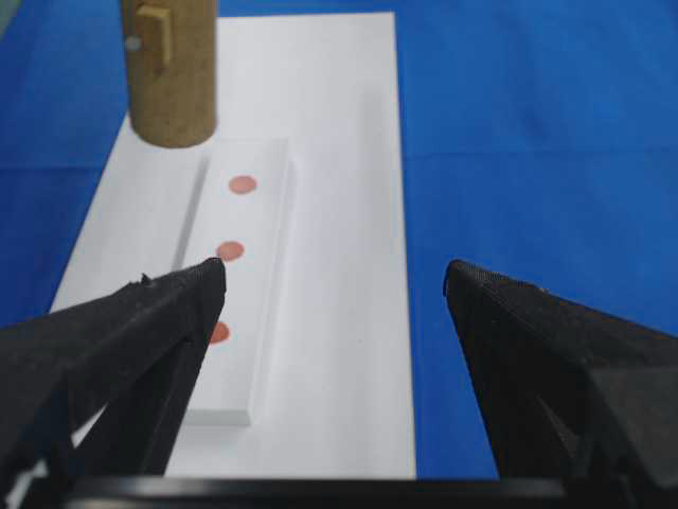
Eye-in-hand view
depth of the surface at x=237, y=393 (mm) = 371
farther of the surface at x=145, y=223 and the surface at x=107, y=374 = surface at x=145, y=223
the surface at x=36, y=480 z-depth (mm) = 86
the surface at x=609, y=469 camera depth (mm) = 87
measured depth of the surface at x=420, y=492 (mm) = 81
sensor-to-surface at x=395, y=128 distance (mm) = 546
distance from the surface at x=145, y=223 to the surface at x=36, y=480 (mm) = 416
